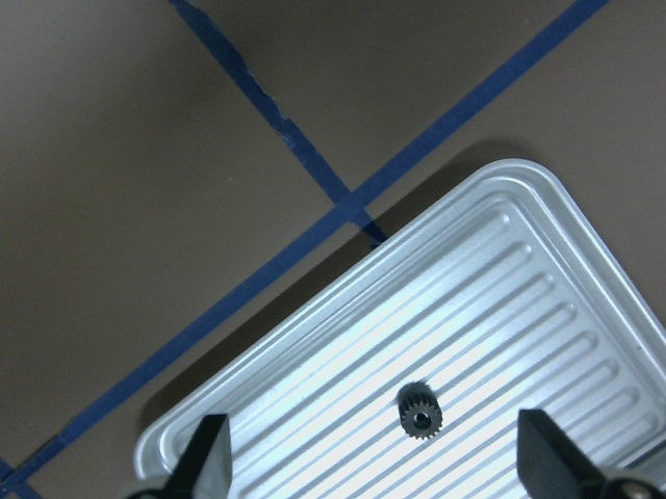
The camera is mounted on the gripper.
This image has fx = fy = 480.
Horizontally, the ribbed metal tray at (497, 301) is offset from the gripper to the right.
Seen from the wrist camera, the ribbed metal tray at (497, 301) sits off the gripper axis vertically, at 1.0 in up.
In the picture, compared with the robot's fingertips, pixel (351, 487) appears lower.
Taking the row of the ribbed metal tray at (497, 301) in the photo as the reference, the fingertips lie below it.
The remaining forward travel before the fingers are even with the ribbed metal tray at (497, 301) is 3.3 in.
